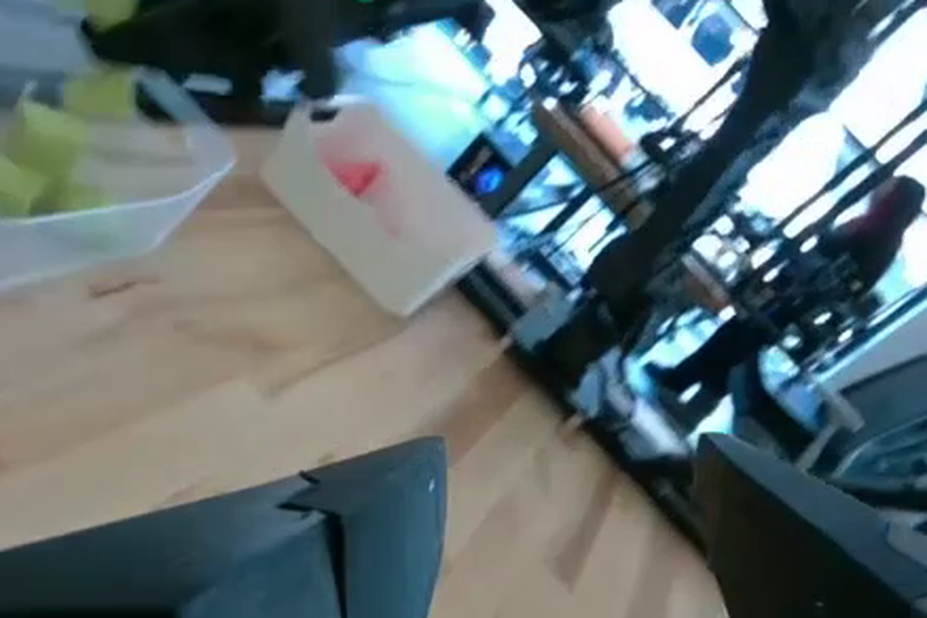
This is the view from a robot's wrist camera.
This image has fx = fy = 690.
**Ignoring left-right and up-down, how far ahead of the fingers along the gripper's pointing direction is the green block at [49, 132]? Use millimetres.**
311

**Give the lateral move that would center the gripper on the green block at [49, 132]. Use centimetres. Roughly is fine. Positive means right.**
-28

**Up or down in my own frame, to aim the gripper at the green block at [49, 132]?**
up

